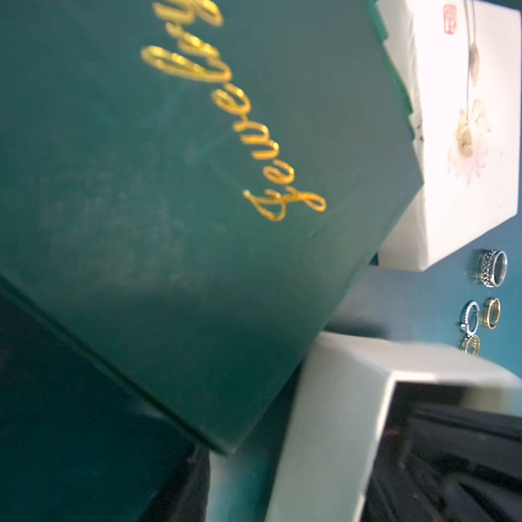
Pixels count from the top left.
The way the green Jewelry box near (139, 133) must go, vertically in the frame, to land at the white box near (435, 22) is up.
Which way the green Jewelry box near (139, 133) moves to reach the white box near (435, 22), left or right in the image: right.
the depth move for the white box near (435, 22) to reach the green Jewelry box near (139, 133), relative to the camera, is closer
